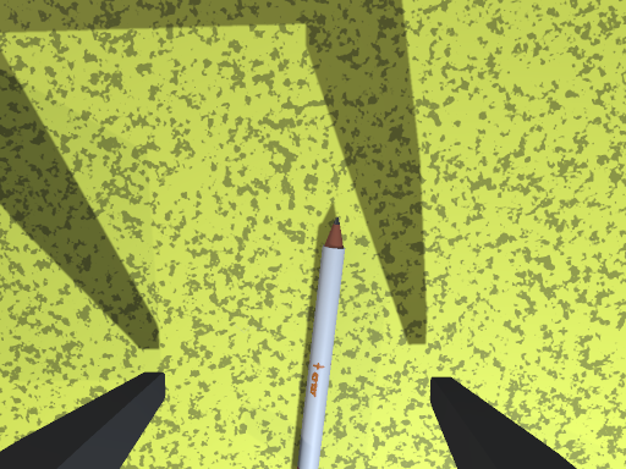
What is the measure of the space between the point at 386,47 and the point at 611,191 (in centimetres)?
10.1

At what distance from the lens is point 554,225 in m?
0.159

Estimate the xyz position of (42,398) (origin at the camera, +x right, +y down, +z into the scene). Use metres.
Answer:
(-0.110, 0.067, 0.169)

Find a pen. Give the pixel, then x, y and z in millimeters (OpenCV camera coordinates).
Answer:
[322, 348], at (3, 43, 157)

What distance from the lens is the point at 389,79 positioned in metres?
0.153

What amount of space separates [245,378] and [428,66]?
0.457ft

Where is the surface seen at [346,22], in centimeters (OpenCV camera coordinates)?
(1.2, -7.7, 15.0)

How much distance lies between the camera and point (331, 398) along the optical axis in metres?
0.168

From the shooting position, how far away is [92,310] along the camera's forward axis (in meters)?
0.164

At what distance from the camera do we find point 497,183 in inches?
6.18

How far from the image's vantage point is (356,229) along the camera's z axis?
0.159 m

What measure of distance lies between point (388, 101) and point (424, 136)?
19mm

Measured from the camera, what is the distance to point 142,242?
16.0 cm

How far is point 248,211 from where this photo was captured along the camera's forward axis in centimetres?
15.9

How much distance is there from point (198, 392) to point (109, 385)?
0.036 meters
